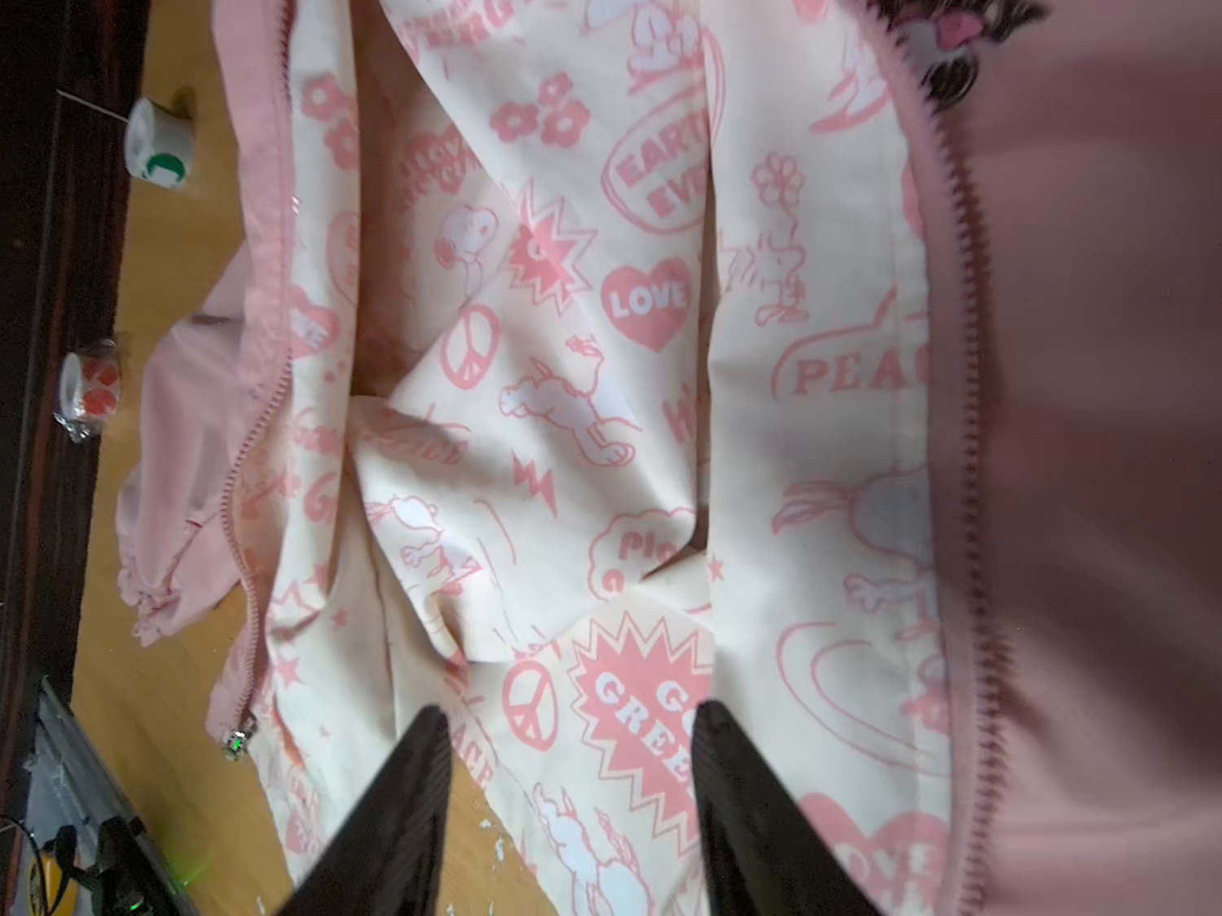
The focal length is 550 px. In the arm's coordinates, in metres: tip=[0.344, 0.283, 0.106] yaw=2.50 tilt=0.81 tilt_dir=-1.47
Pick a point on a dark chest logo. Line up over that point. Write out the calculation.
Dark chest logo: at (953, 29)
Spot straight below the gripper: (711, 631)
Offset right in the picture ~ 0.065 m
Offset up in the picture ~ 0.152 m
Picture right, in the arm's axes = (cos(yaw), sin(yaw)) = (cos(2.50), sin(2.50)) = (-0.801, 0.598)
Picture up, in the arm's axes = (-sin(yaw), cos(yaw)) = (-0.598, -0.801)
Move = offset right * picture right + offset up * picture up = 0.065 * (-0.801, 0.598) + 0.152 * (-0.598, -0.801) = (-0.143, -0.083) m
Target = tip + move = (0.344, 0.283) + (-0.143, -0.083) = (0.201, 0.200) m
Distance to move = sqrt((-0.143)**2 + (-0.083)**2) = 0.165 m
Lined up already (within 0.02 m)? 0.165 >= 0.02, so no
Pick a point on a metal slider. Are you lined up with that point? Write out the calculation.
Metal slider: at (242, 738)
Spot straight below the gripper: (711, 631)
Offset right in the picture ~ -0.301 m
Offset up in the picture ~ -0.106 m
Picture right, in the arm's axes = (cos(yaw), sin(yaw)) = (cos(2.50), sin(2.50)) = (-0.801, 0.598)
Picture up, in the arm's axes = (-sin(yaw), cos(yaw)) = (-0.598, -0.801)
Move = offset right * picture right + offset up * picture up = -0.301 * (-0.801, 0.598) + (-0.106) * (-0.598, -0.801) = (0.304, -0.095) m
Target = tip + move = (0.344, 0.283) + (0.304, -0.095) = (0.648, 0.188) m
Distance to move = sqrt(0.304**2 + (-0.095)**2) = 0.318 m
Lined up (within 0.02 m)? 0.318 >= 0.02, so no
